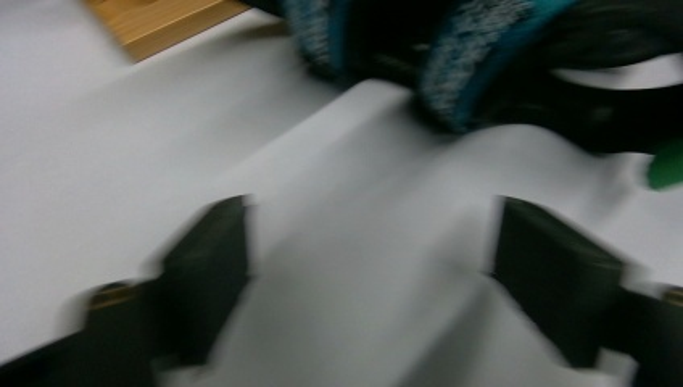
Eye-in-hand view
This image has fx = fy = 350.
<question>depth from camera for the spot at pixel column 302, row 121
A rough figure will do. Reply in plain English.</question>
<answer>The spot at pixel column 302, row 121 appears at a camera distance of 14 centimeters.</answer>
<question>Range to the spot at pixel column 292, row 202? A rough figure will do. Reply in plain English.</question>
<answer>Looking through the camera, the spot at pixel column 292, row 202 is about 13 centimeters away.</answer>
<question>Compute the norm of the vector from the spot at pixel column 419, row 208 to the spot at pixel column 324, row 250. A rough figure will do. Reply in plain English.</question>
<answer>A string stretched from the spot at pixel column 419, row 208 to the spot at pixel column 324, row 250 would measure 4 centimeters.</answer>
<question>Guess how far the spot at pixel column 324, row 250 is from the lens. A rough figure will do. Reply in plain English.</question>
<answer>From where the picture was taken, the spot at pixel column 324, row 250 is about 12 centimeters away.</answer>
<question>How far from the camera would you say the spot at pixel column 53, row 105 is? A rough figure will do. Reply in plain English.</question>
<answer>Along the camera's viewing axis, the spot at pixel column 53, row 105 is 15 centimeters out.</answer>
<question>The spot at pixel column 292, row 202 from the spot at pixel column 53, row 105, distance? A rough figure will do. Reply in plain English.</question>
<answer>The 3D distance between the spot at pixel column 292, row 202 and the spot at pixel column 53, row 105 comes to 11 centimeters.</answer>
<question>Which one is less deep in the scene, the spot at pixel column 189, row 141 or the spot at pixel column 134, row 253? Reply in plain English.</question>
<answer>In this photo, of the spot at pixel column 189, row 141 and the spot at pixel column 134, row 253, the one closer to the camera is the spot at pixel column 134, row 253.</answer>
